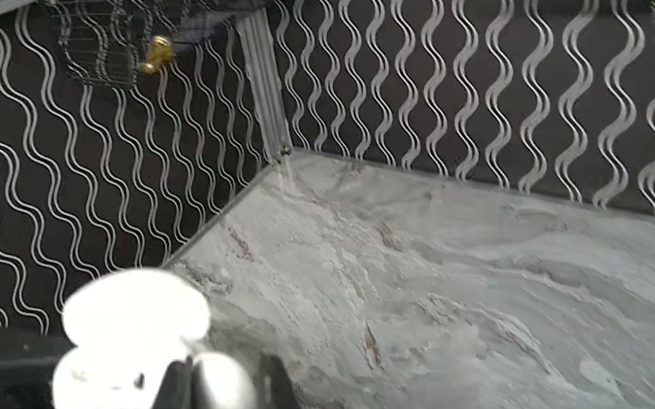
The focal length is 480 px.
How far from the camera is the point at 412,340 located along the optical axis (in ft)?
1.773

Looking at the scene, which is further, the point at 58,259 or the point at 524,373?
the point at 58,259

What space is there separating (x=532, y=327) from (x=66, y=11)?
592 millimetres

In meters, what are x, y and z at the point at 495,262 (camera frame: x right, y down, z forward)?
(0.180, 0.054, 0.615)

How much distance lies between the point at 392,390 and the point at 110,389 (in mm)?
395

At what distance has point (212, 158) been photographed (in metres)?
0.788

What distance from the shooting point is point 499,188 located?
2.398ft

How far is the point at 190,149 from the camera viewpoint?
738 mm

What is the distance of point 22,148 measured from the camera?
1.632 feet

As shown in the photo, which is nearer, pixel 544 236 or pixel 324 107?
pixel 544 236

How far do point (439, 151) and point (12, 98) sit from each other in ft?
1.969

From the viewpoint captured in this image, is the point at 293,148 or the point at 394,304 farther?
the point at 293,148

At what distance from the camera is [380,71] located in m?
0.750

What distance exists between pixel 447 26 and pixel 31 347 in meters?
0.634

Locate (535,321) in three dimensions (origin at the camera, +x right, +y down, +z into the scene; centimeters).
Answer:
(19.3, 9.9, 55.0)

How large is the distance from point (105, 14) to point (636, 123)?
2.127 ft

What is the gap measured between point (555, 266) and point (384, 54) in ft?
1.103

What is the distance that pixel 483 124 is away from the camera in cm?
72.1

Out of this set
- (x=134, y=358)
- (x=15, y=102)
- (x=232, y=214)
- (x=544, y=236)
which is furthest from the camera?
(x=232, y=214)

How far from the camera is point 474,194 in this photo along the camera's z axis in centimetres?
71.5

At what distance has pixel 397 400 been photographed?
494 millimetres

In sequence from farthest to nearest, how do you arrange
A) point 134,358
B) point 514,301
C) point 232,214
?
point 232,214 > point 514,301 > point 134,358

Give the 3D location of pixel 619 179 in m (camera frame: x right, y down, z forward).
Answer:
(0.342, -0.038, 0.675)
